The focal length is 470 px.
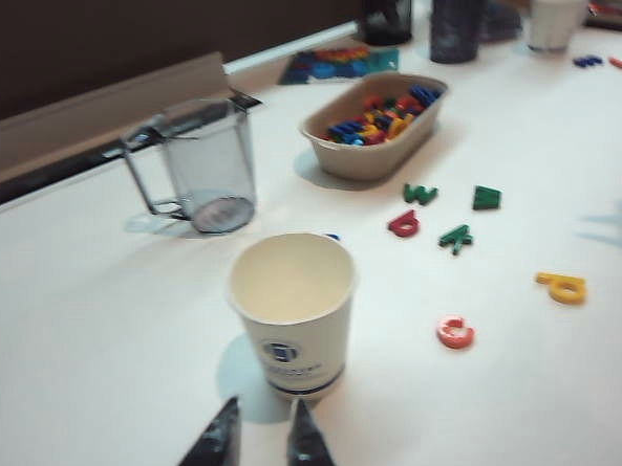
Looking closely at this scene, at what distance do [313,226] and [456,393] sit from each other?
0.196 meters

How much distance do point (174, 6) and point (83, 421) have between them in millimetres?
560

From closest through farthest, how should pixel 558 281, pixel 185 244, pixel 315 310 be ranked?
pixel 315 310
pixel 558 281
pixel 185 244

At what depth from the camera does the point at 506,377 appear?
0.294 m

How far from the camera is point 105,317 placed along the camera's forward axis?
0.368 metres

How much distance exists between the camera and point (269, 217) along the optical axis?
1.481ft

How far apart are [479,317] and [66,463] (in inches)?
10.81

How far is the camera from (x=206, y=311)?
0.363 meters

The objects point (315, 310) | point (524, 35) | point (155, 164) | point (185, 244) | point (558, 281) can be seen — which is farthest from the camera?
point (524, 35)

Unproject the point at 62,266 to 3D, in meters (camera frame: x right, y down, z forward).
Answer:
(-0.219, 0.030, 0.423)

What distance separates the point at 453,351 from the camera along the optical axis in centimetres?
31.2

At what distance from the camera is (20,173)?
57.5 centimetres

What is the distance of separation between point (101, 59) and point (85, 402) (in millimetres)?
484

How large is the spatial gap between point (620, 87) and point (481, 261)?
39.1 cm

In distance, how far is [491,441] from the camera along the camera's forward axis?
0.264 meters

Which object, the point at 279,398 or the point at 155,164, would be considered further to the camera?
the point at 155,164

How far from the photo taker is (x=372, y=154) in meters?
0.445

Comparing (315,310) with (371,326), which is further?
(371,326)

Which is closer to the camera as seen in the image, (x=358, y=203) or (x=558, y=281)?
(x=558, y=281)

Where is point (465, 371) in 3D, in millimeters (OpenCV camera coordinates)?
(96, 87, 300)

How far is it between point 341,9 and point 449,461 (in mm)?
774

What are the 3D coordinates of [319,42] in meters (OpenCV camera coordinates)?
(0.015, -0.345, 0.858)

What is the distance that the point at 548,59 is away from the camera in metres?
0.686
